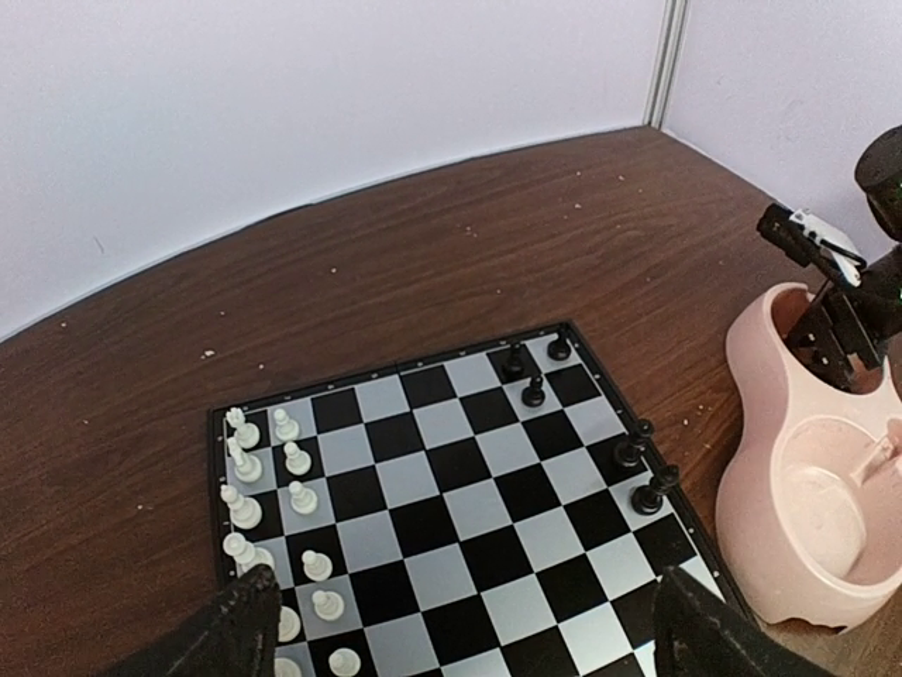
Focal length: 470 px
Q: How far is the black pawn at pixel (646,499) in front of your fingers, counting only the direction they point in inches? Return JSON.
A: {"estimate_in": 5.4}
Q: How far is the white plastic chessmen at pixel (245,514) in front of your fingers, counting only the direction they point in inches? Return JSON.
A: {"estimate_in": 4.7}
Q: How far is the small black-and-pale-grey checked chessboard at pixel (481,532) in front of your fingers, counting only the direction they point in inches? Return JSON.
A: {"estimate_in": 5.0}
Q: Which way to the white plastic chessmen at pixel (245,514) from the tool tip, left or right? Return JSON.
A: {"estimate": "left"}
Q: How far should the hand move laterally to line up with the small black-and-pale-grey checked chessboard in inches? Return JSON. Positive means left.
A: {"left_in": -0.3}
